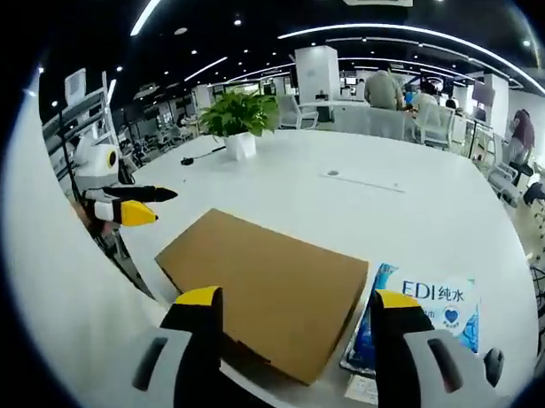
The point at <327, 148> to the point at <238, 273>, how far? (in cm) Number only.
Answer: 77.1
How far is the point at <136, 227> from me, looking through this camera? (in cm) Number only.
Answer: 54.1
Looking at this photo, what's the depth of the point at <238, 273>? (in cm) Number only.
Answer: 22.4
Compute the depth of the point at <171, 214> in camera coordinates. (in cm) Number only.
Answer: 56.6
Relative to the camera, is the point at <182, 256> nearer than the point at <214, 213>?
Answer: Yep.
